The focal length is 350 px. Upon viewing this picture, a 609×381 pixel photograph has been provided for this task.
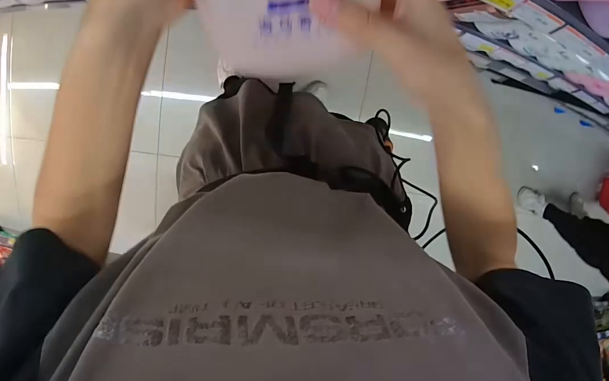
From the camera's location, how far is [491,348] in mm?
202

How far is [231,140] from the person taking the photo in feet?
1.391

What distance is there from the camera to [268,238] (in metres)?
0.268

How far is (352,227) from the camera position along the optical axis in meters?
0.301

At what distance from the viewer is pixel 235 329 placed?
7.64 inches

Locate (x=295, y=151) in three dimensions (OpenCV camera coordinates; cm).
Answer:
(-1.0, -4.3, 39.3)

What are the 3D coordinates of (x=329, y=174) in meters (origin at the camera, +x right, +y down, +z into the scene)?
(0.028, -0.018, 0.392)

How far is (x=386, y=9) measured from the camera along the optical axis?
20.0 centimetres

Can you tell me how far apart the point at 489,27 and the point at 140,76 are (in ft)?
2.154

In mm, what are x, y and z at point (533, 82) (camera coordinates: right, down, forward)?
(763, -348, 944)

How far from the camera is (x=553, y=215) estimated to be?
151.9cm

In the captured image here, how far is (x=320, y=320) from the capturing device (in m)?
0.211

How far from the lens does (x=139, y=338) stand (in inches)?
6.97
